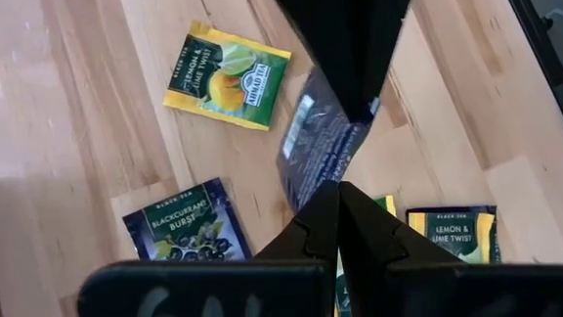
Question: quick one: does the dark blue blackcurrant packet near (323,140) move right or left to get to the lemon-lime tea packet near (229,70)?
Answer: left

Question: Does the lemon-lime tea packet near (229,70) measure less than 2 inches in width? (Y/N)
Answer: N

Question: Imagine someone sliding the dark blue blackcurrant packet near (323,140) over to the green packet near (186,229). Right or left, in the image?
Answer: left

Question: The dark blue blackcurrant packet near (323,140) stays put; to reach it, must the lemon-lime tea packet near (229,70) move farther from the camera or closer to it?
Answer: closer

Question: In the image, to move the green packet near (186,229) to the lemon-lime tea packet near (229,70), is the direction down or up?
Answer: up

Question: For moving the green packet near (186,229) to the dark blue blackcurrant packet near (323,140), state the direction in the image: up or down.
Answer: up

